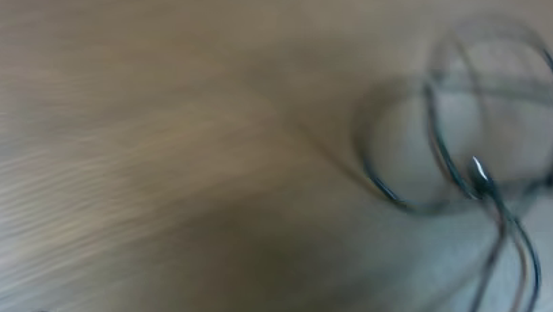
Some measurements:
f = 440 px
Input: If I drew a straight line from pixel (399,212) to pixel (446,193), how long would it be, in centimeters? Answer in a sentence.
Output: A string stretched from pixel (399,212) to pixel (446,193) would measure 3.7 centimeters.
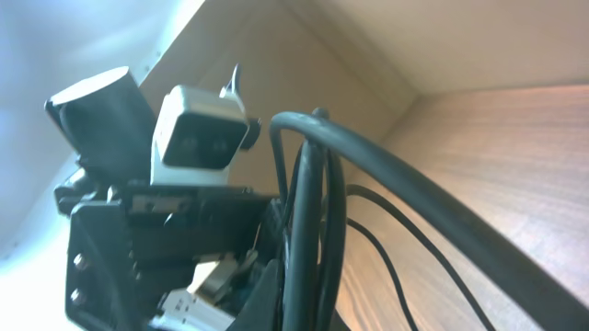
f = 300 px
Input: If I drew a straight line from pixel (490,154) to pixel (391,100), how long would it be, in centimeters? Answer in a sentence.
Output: A string stretched from pixel (490,154) to pixel (391,100) would measure 48.2 centimeters.
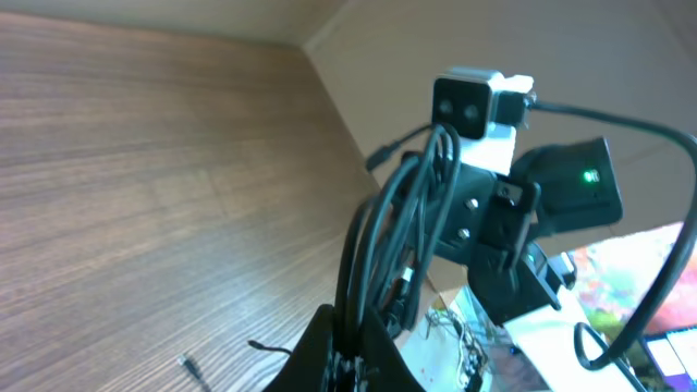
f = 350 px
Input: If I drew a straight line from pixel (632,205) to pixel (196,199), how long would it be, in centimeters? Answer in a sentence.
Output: A string stretched from pixel (632,205) to pixel (196,199) would measure 81.8 centimeters.
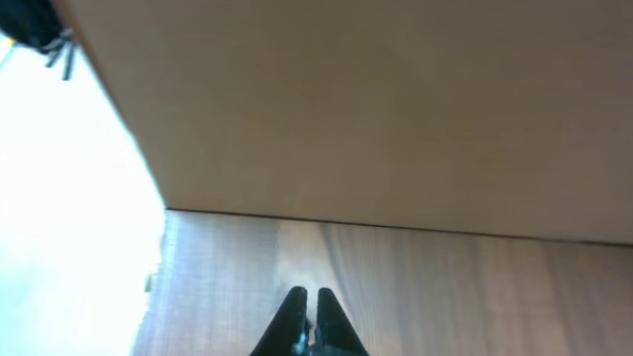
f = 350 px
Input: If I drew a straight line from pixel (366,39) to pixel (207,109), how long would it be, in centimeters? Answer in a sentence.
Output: A string stretched from pixel (366,39) to pixel (207,109) would measure 13.6 centimeters.
